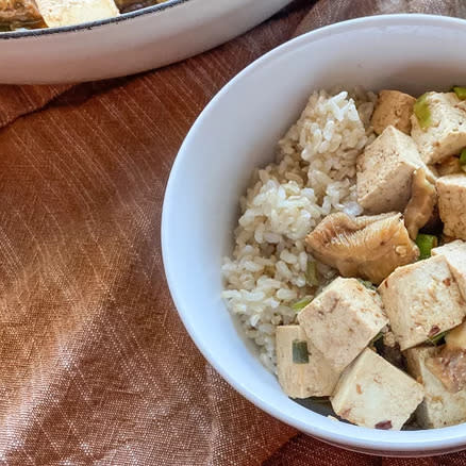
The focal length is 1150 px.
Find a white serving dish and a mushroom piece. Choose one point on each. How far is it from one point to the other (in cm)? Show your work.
White serving dish: pixel (409, 70), depth: about 43.4 cm
Mushroom piece: pixel (363, 245), depth: about 39.7 cm
Difference across the image: about 6.8 cm
Depth difference = 43.4 - 39.7 = 3.7 cm
Straight-line distance = sqrt(difference across the image^2 + depth difference^2) = sqrt(6.8^2 + 3.7^2) = 7.7 cm
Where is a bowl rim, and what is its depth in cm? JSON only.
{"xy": [373, 435], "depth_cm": 36.0}
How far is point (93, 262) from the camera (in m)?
0.44
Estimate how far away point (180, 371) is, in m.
0.43
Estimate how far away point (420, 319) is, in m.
0.38
